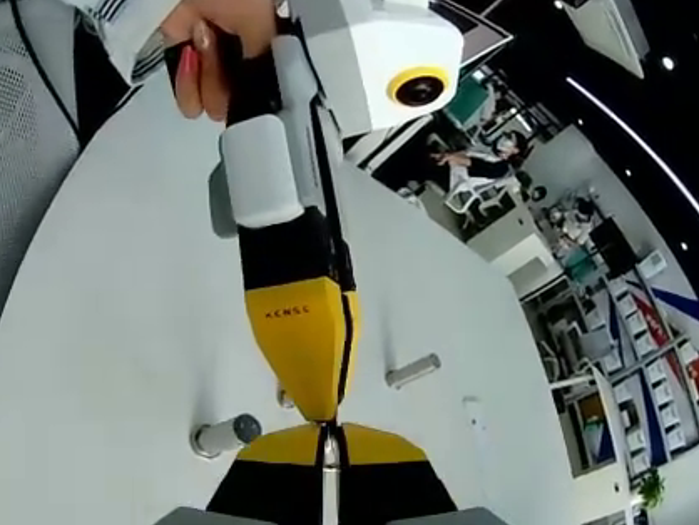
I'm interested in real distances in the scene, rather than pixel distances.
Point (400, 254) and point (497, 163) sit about 235.8 cm from each other.
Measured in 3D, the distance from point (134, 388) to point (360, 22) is 25.2 cm.
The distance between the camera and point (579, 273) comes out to 372.9 cm.
